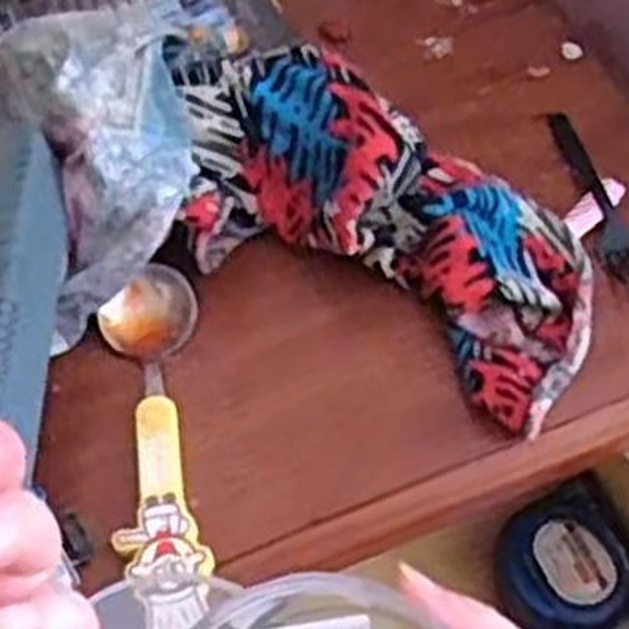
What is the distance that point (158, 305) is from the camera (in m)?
0.48

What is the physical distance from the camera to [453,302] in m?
0.46

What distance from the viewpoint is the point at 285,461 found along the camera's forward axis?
44.5cm

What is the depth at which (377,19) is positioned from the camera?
22.92 inches

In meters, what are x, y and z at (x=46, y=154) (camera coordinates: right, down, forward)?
(-0.102, -0.061, 0.454)

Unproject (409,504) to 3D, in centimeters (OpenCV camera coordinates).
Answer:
(3.5, 7.1, 44.1)

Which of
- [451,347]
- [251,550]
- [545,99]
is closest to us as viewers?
[251,550]

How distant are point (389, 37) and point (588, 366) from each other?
20.7cm

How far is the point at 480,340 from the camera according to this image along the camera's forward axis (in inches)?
18.13

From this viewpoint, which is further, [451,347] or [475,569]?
[475,569]

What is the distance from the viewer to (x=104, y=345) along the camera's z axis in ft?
1.57

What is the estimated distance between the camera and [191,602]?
0.40m

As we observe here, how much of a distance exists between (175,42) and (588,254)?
19.5 cm

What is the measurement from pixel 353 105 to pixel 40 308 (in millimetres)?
141

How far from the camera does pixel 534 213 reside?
0.49m

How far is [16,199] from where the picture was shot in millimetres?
436

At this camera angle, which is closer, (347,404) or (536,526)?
(347,404)

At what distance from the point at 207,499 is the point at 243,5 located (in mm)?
239

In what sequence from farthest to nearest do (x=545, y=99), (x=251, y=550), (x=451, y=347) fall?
1. (x=545, y=99)
2. (x=451, y=347)
3. (x=251, y=550)

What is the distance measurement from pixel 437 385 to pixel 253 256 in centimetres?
9.8

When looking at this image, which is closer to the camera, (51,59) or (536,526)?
(51,59)

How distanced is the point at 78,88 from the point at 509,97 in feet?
0.67

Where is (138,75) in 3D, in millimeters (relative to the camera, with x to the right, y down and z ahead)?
(-69, -94, 468)
